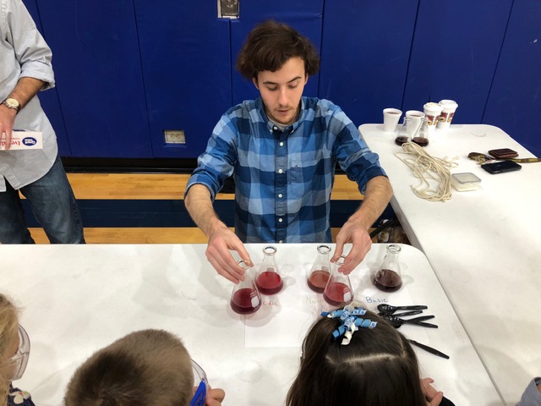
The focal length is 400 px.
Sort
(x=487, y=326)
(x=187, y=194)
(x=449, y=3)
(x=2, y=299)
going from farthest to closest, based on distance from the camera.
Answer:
(x=449, y=3) → (x=187, y=194) → (x=487, y=326) → (x=2, y=299)

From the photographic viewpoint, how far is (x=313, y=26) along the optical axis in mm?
2867

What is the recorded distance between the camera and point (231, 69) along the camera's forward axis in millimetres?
3000

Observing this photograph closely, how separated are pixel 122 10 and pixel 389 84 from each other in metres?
2.01

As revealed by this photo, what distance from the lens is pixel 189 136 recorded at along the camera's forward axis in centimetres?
326

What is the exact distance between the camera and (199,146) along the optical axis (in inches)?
130

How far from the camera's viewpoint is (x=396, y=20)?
286cm

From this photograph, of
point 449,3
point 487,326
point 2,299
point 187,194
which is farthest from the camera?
point 449,3

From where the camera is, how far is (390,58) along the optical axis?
2.99 meters

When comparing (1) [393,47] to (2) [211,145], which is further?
(1) [393,47]

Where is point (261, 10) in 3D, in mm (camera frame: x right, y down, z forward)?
(-62, -1345, 2807)

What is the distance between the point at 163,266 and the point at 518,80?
3.16 meters

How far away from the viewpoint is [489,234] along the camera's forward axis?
55.2 inches

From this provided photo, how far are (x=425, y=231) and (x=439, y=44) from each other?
212 centimetres

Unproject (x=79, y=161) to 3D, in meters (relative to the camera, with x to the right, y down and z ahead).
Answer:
(-1.60, -0.34, 3.36)

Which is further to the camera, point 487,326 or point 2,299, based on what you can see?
point 487,326

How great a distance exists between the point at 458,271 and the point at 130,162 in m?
2.85

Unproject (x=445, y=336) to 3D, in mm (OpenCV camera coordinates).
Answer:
(441, 336, 1014)

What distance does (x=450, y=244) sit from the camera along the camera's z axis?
4.44 ft

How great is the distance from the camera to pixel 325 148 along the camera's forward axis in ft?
5.04

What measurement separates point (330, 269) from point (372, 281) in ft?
0.45

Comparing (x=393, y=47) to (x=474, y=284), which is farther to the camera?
(x=393, y=47)

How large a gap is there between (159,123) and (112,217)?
863 millimetres
